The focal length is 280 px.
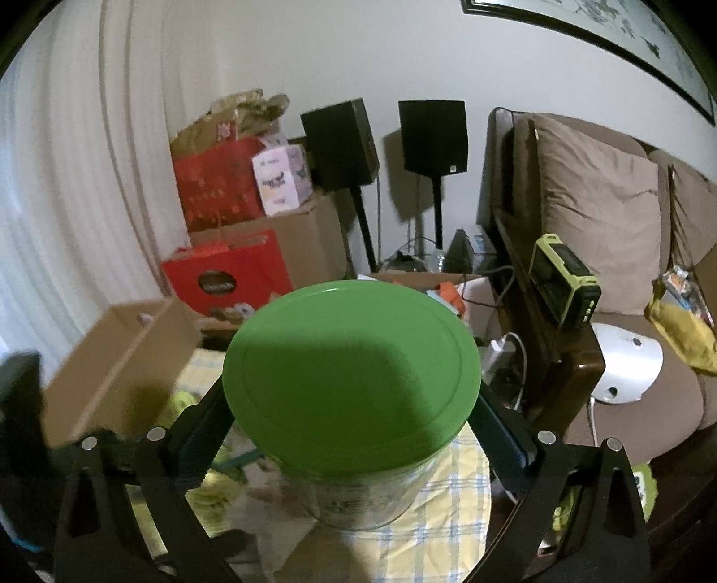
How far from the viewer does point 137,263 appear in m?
0.465

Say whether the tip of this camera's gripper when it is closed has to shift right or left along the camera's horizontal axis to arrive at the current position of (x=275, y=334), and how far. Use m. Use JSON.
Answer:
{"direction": "left", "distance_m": 0.032}

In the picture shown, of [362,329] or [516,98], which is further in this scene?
[516,98]

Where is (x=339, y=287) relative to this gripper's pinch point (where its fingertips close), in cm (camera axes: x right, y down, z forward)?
(-0.7, -4.1, 0.4)

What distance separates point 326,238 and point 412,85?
0.586m

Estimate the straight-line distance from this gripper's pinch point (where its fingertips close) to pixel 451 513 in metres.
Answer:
0.167

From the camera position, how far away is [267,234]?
23.32 inches

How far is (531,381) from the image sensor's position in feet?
1.176

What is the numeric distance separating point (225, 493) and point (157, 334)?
22.8cm

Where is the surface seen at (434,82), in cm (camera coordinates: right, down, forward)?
(26.4, -68.9, 65.2)

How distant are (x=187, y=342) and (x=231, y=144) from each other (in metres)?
0.459

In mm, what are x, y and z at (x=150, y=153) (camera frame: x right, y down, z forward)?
(-503, -359, 478)

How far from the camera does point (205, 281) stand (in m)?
0.614

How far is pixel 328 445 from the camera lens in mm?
71

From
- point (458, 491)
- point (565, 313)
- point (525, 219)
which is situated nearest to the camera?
point (458, 491)

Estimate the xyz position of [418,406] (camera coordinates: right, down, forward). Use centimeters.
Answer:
(2.1, 3.5, 8.1)

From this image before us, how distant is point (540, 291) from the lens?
1.272 feet

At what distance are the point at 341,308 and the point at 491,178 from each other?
0.917 meters

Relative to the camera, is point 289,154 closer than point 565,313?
No

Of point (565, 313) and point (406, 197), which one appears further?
point (406, 197)

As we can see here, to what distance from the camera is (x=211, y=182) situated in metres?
0.575

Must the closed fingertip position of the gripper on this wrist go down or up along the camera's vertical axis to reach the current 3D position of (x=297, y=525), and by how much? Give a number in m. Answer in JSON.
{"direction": "down", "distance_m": 0.156}

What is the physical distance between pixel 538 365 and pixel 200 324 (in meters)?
0.803

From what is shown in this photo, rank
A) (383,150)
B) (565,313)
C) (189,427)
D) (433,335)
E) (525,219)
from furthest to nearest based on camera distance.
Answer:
(383,150) → (525,219) → (565,313) → (433,335) → (189,427)

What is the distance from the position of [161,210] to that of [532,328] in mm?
882

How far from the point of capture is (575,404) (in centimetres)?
28.6

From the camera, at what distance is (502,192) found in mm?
763
